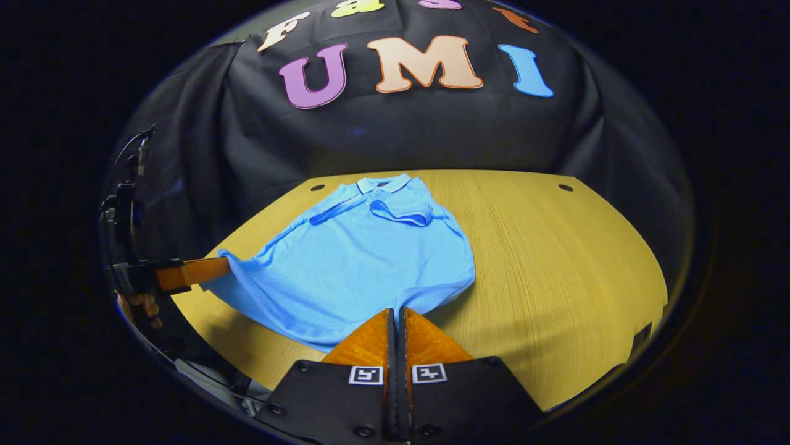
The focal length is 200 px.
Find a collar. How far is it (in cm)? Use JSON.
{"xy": [368, 183], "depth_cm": 56.8}
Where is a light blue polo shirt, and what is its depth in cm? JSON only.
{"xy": [371, 254], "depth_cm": 31.0}
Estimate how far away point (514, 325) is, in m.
0.17
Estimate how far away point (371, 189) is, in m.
0.54
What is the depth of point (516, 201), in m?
0.41
